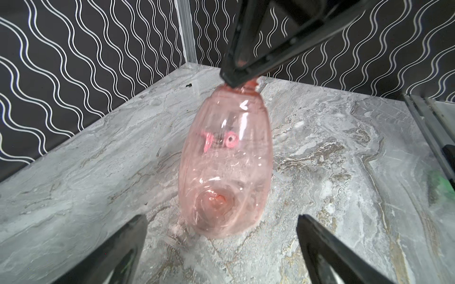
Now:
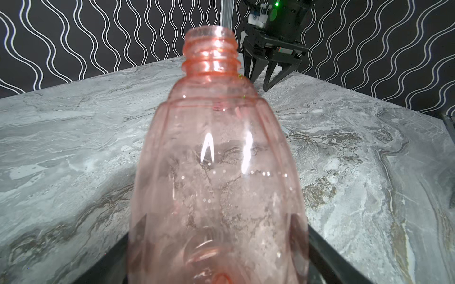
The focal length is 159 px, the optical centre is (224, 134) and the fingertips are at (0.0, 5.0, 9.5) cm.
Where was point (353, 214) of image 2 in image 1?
[356, 245]
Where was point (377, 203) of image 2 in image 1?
[372, 223]
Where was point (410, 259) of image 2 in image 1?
[411, 280]
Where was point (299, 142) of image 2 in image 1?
[292, 171]
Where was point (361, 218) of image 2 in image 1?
[364, 248]
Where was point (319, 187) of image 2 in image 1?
[321, 223]
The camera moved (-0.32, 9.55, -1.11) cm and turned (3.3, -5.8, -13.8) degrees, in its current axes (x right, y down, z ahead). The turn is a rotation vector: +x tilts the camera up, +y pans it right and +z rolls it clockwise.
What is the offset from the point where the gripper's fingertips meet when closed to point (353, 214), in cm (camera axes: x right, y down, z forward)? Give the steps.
In image 1: (356, 245)
Lens distortion: small
Corrected for the turn = (356, 245) rotated by (-3.3, 5.8, 13.8) degrees = (356, 305)
Parallax in y = 305 − 214 = 91 px
Pixels from centre = 305 − 134 = 171 px
Depth = (focal length × move down − pixels from centre × move ahead) / parallax = (159 × 9.55 − 171 × (-1.11)) / 91 = (1518.45 − (-189.81)) / 91 = 1708.26 / 91 = 18.8 cm
Right of the camera ≈ 15.4 cm
Down from the camera ≈ 8.9 cm
From the fingertips = (right, down, depth) − fingertips = (15.4, 8.9, 18.8) − (0.0, 5.0, 9.5) = (15.4, 3.9, 9.3) cm
Between the fingers? no
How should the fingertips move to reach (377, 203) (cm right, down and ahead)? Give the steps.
In image 1: (372, 223)
Lens distortion: small
Corrected for the turn = (372, 223) rotated by (-3.3, 5.8, 13.8) degrees = (381, 286)
Parallax in y = 286 − 203 = 83 px
Pixels from centre = 286 − 134 = 152 px
Depth = (focal length × move down − pixels from centre × move ahead) / parallax = (159 × 9.55 − 152 × (-1.11)) / 83 = (1518.45 − (-168.72)) / 83 = 1687.17 / 83 = 20.3 cm
Right of the camera ≈ 19.5 cm
Down from the camera ≈ 8.3 cm
From the fingertips = (right, down, depth) − fingertips = (19.5, 8.3, 20.3) − (0.0, 5.0, 9.5) = (19.5, 3.3, 10.8) cm
Between the fingers? no
